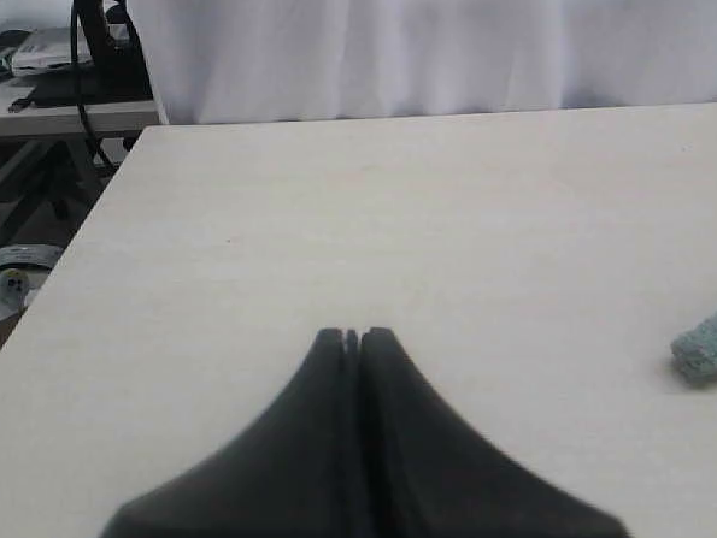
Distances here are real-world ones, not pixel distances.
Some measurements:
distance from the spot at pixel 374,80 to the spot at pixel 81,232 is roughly 32 centimetres
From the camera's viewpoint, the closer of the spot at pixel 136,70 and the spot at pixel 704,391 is the spot at pixel 704,391.
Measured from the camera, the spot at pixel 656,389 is 34 centimetres away.
